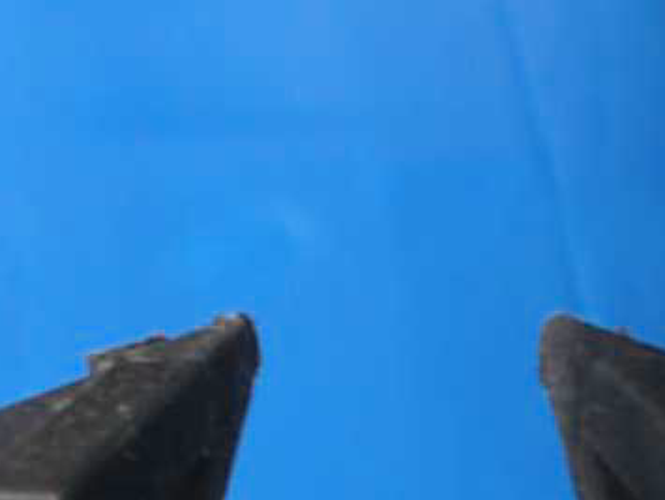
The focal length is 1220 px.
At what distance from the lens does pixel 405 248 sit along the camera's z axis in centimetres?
57.4

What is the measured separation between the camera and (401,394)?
1.776 ft

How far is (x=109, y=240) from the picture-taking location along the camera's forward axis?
0.564 m

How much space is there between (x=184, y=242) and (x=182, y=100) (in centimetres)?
7.6

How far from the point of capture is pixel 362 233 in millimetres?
576

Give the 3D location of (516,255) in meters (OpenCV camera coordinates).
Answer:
(0.087, 0.003, 0.575)

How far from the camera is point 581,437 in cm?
13.4

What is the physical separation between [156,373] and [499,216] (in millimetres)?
472

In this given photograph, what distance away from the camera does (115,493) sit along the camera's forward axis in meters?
0.100

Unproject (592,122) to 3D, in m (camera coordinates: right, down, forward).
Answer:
(0.129, -0.063, 0.598)

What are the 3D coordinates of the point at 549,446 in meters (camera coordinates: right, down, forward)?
(0.096, 0.087, 0.534)

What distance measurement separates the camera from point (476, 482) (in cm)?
52.8

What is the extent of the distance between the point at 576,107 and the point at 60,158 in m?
0.250

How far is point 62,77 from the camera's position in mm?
597

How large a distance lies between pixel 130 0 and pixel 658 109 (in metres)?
0.268

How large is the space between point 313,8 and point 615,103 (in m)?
0.159

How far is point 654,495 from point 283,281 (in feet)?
1.497

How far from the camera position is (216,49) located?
24.02 inches
